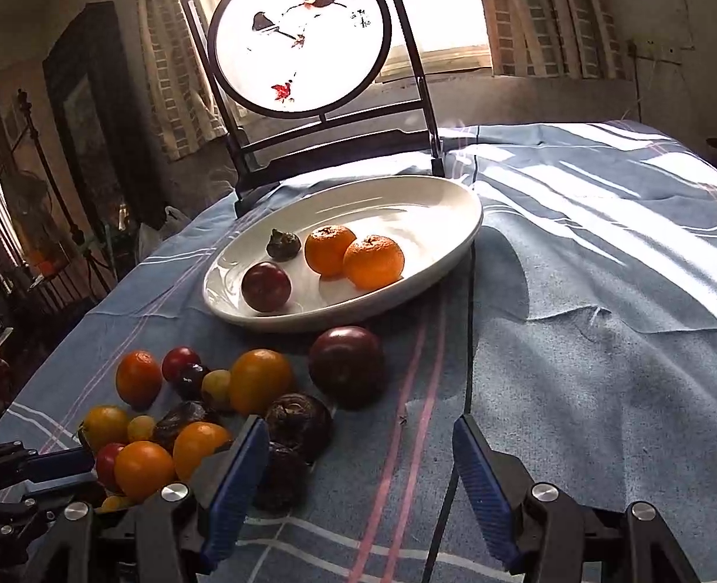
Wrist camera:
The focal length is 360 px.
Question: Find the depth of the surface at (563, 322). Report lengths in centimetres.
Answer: Approx. 18.9 centimetres

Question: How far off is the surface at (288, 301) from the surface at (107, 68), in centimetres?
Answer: Approx. 178.7 centimetres

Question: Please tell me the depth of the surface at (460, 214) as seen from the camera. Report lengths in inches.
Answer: Approx. 11.9 inches

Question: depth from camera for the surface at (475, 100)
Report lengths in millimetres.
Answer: Approx. 1048 millimetres

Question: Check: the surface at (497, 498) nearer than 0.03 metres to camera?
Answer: No

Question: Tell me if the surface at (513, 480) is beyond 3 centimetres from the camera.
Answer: Yes

